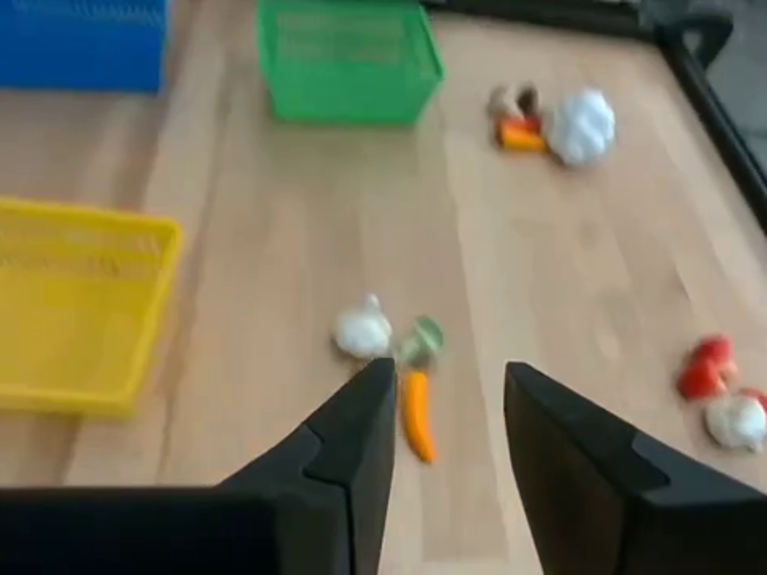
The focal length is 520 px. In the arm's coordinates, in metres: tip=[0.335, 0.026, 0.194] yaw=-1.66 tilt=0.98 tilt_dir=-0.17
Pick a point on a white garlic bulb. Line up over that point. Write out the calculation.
White garlic bulb: pixel (737, 414)
Spot straight below the gripper: (372, 544)
Error right in the picture ≈ 0.233 m
Error up in the picture ≈ 0.081 m
Picture right, in the arm's axes = (cos(yaw), sin(yaw)) = (cos(-1.66), sin(-1.66)) = (-0.089, -0.996)
Picture up, in the arm's axes = (-sin(yaw), cos(yaw)) = (0.996, -0.089)
Move = error right * picture right + error up * picture up = 0.233 * (-0.089, -0.996) + 0.081 * (0.996, -0.089) = (0.060, -0.239) m
Goal = tip + move = (0.335, 0.026) + (0.060, -0.239) = (0.395, -0.213) m
Length of the move = sqrt(0.060^2 + (-0.239)^2) = 0.246 m
Lined up already (within 0.02 m)? 0.246 >= 0.02, so no
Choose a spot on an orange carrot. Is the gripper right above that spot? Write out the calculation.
Orange carrot: pixel (417, 382)
Spot straight below the gripper: (372, 544)
Error right in the picture ≈ 0.022 m
Error up in the picture ≈ 0.089 m
Picture right, in the arm's axes = (cos(yaw), sin(yaw)) = (cos(-1.66), sin(-1.66)) = (-0.089, -0.996)
Picture up, in the arm's axes = (-sin(yaw), cos(yaw)) = (0.996, -0.089)
Move = error right * picture right + error up * picture up = 0.022 * (-0.089, -0.996) + 0.089 * (0.996, -0.089) = (0.087, -0.030) m
Goal = tip + move = (0.335, 0.026) + (0.087, -0.030) = (0.422, -0.004) m
Length of the move = sqrt(0.087^2 + (-0.030)^2) = 0.092 m
Lined up (within 0.02 m)? 0.092 >= 0.02, so no
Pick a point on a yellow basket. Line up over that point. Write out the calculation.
Yellow basket: pixel (29, 280)
Spot straight below the gripper: (372, 544)
Error right in the picture ≈ -0.222 m
Error up in the picture ≈ 0.140 m
Picture right, in the arm's axes = (cos(yaw), sin(yaw)) = (cos(-1.66), sin(-1.66)) = (-0.089, -0.996)
Picture up, in the arm's axes = (-sin(yaw), cos(yaw)) = (0.996, -0.089)
Move = error right * picture right + error up * picture up = -0.222 * (-0.089, -0.996) + 0.140 * (0.996, -0.089) = (0.159, 0.209) m
Goal = tip + move = (0.335, 0.026) + (0.159, 0.209) = (0.494, 0.235) m
Length of the move = sqrt(0.159^2 + 0.209^2) = 0.263 m
Lined up already (within 0.02 m)? 0.263 >= 0.02, so no
